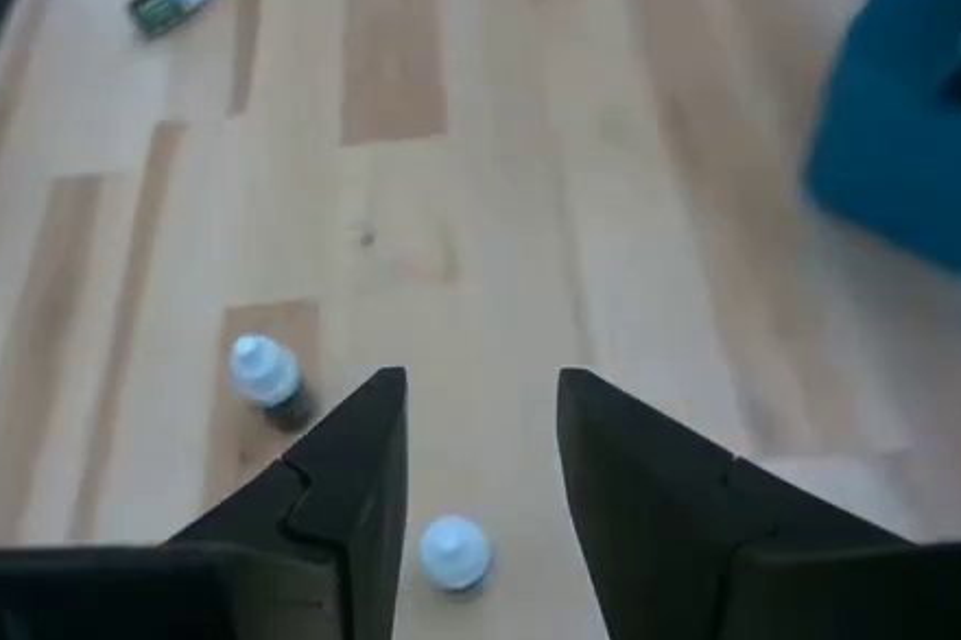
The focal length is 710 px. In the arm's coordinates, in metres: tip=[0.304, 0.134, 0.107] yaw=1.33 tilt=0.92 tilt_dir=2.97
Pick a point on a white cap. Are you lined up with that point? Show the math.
White cap: at (453, 544)
Spot straight below the gripper: (486, 527)
Offset right in the picture: about -0.009 m
Offset up in the picture: about -0.006 m
Picture right, in the arm's axes = (cos(yaw), sin(yaw)) = (cos(1.33), sin(1.33)) = (0.238, 0.971)
Picture up, in the arm's axes = (-sin(yaw), cos(yaw)) = (-0.971, 0.238)
Move = offset right * picture right + offset up * picture up = -0.009 * (0.238, 0.971) + (-0.006) * (-0.971, 0.238) = (0.004, -0.010) m
Goal = tip + move = (0.304, 0.134) + (0.004, -0.010) = (0.308, 0.124) m
Distance to move = sqrt(0.004^2 + (-0.010)^2) = 0.011 m
Lined up (within 0.02 m)? 0.011 < 0.02, so yes
